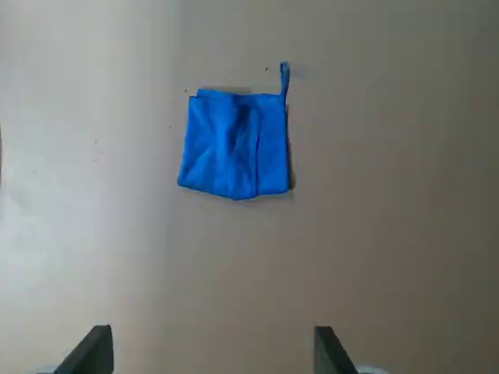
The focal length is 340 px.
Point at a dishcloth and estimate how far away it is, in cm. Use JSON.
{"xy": [234, 143], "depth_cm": 49.3}
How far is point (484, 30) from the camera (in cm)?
48.0
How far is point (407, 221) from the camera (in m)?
0.534
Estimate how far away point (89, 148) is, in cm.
51.4
